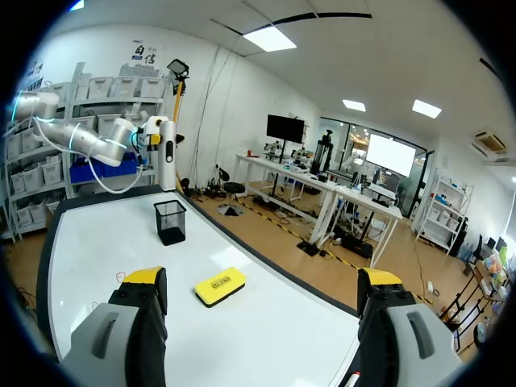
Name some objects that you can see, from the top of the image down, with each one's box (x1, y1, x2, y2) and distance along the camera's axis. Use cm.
- black monitor: [267, 114, 304, 144], 235.5 cm
- white projection screen: [366, 134, 415, 177], 149.7 cm
- black stool: [218, 182, 245, 216], 211.0 cm
- white desk: [367, 183, 396, 201], 158.0 cm
- white desk: [318, 186, 402, 268], 131.3 cm
- black mesh pen holder: [154, 200, 186, 246], 38.0 cm
- yellow whiteboard eraser: [195, 268, 246, 307], 28.2 cm

